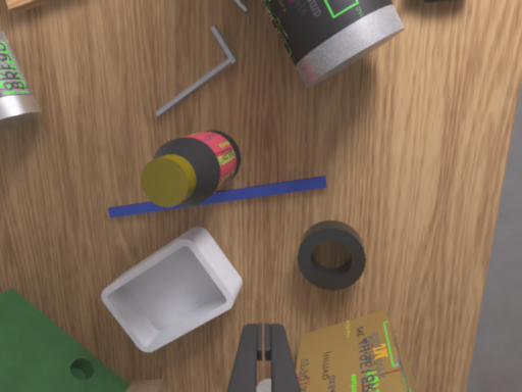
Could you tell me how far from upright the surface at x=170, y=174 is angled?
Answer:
Roughly 90°.
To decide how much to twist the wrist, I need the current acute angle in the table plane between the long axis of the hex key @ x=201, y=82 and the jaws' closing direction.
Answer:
Roughly 33°.
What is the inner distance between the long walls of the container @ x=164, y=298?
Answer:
Roughly 0.059 m.
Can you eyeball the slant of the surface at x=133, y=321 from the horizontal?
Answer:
Roughly 89°.
